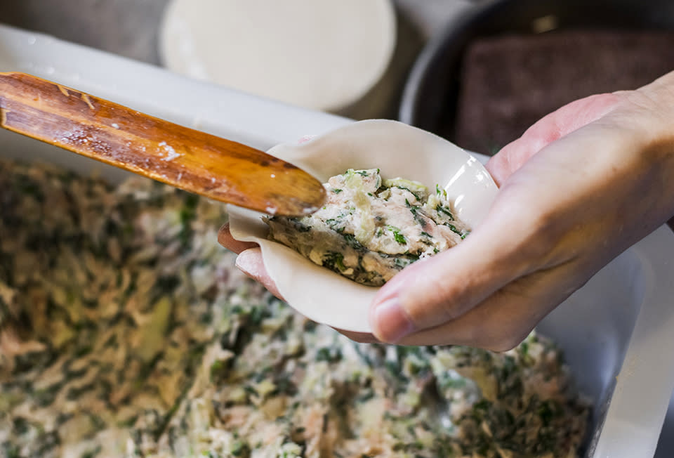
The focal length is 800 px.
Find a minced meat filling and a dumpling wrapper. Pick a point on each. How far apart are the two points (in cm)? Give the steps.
Minced meat filling: pixel (372, 226), depth ≈ 28.2 cm
Dumpling wrapper: pixel (358, 155), depth ≈ 31.0 cm
Gap in the image plane ≈ 2.8 cm
Depth gap = 31.0 − 28.2 = 2.8 cm
Distance = √(gap in the image plane² + depth gap²) = √(2.8² + 2.8²) = 4.0 cm
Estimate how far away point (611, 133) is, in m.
0.272
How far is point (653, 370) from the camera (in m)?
0.297
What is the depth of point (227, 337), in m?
0.371
